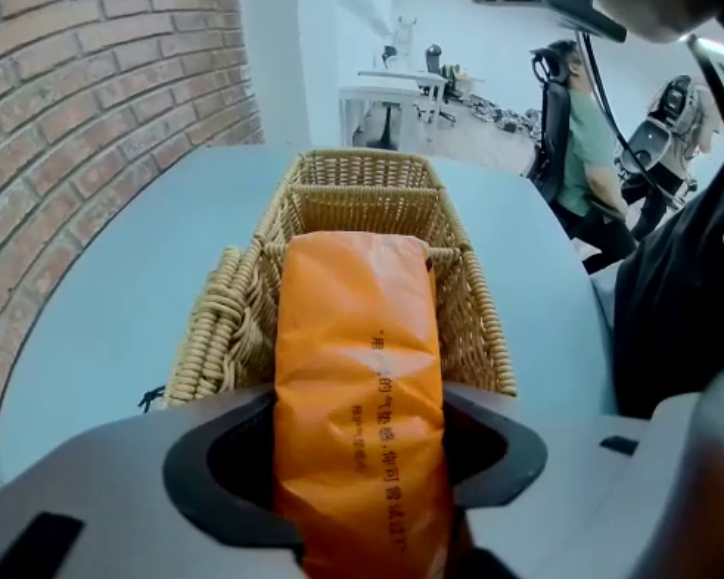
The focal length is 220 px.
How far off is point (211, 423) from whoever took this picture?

6.4 centimetres.

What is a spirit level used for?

It is used to check whether a surface is perfectly horizontal or vertical.

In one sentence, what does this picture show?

A gripper is holding an orange soft pack at a woven basket on a light blue table, with people sitting in the room behind.

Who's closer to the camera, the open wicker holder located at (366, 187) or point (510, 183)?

The open wicker holder located at (366, 187).

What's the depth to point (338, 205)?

16.4 centimetres.

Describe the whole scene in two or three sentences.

A gripper holds an orange plastic-wrapped pack with Chinese writing on it, in front of a woven basket with dividers on a pale blue table. A brick-patterned wall runs along the left side. In the background on the right, people are seated on office chairs in a white room, with white desks farther back.

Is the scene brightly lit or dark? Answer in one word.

Bright

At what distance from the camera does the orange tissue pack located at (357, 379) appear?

8.6 centimetres.

